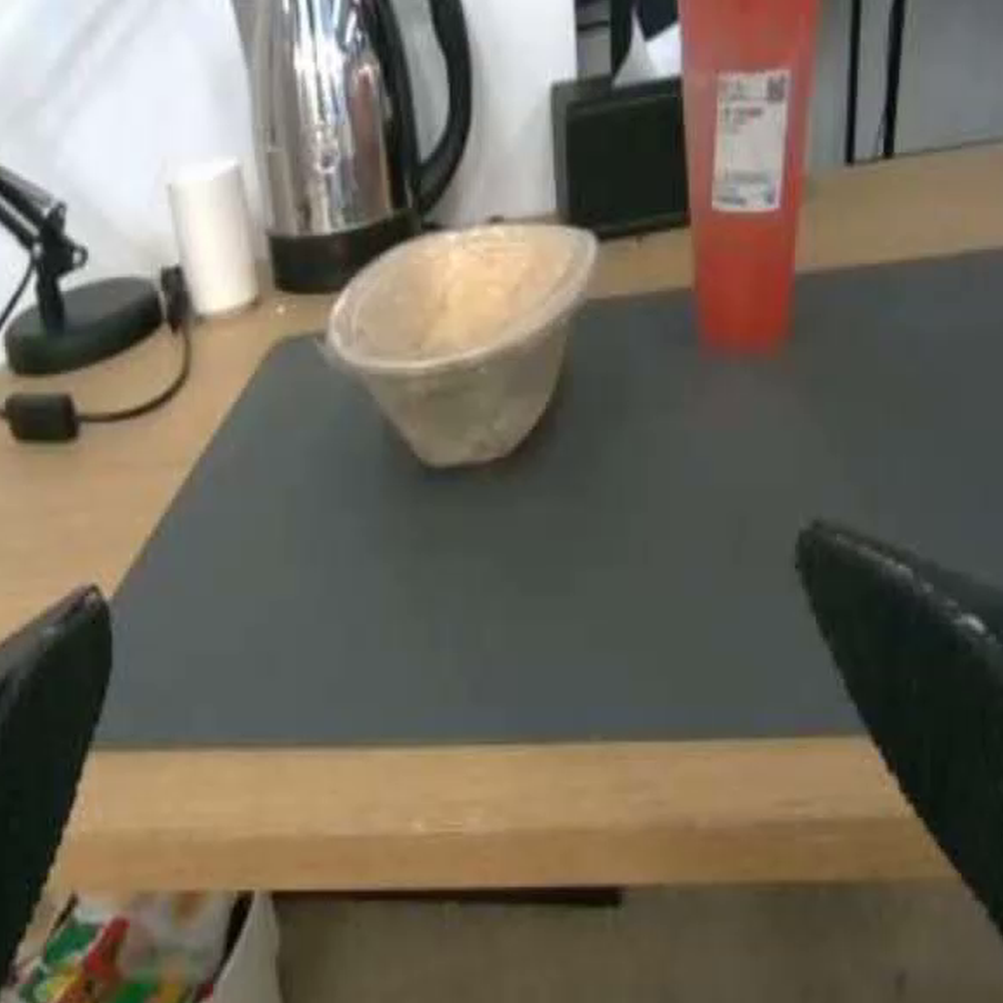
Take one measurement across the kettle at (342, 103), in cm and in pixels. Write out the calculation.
Physical span ≈ 20.1 cm
Endpoints: (252, 103), (470, 103)
Span in the image = 470 - 252 = 218 px
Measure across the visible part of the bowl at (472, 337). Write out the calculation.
Physical span ≈ 13.4 cm
Endpoints: (340, 296), (560, 365)
Span in the image = √((560 - 340)² + (365 - 296)²) = 231 px
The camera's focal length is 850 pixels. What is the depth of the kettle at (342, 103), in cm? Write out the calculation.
Distance from the camera = focal length × physical span / span in the image = 850 × 20.1 / 218 = 78.4 cm
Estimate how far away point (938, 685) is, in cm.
9.8
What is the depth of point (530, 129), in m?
0.859
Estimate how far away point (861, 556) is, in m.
0.110
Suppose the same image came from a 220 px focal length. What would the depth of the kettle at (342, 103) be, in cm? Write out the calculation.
Distance from the camera = focal length × physical span / span in the image = 220 × 20.1 / 218 = 20.3 cm
